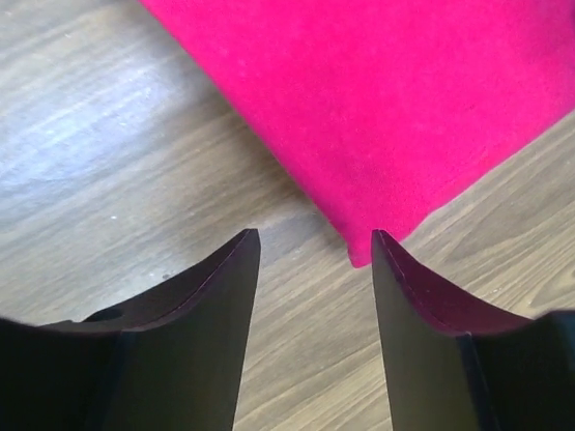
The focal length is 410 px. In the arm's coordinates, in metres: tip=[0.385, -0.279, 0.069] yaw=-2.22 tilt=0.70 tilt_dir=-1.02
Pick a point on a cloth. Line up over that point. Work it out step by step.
Cloth: at (394, 62)
Where the gripper would land: (288, 204)
Gap right in the image ≈ 0.040 m
Gap up in the image ≈ 0.064 m
Image right, in the arm's axes = (cos(yaw), sin(yaw)) = (cos(-2.22), sin(-2.22)) = (-0.605, -0.797)
Image up, in the arm's axes = (-sin(yaw), cos(yaw)) = (0.797, -0.605)
Move = gap right * image right + gap up * image up = 0.040 * (-0.605, -0.797) + 0.064 * (0.797, -0.605) = (0.027, -0.071) m
New position = tip + move = (0.385, -0.279) + (0.027, -0.071) = (0.412, -0.350) m
Length of the move = sqrt(0.027^2 + (-0.071)^2) = 0.076 m
Lined up to begin with (within 0.02 m)? 0.076 >= 0.02, so no
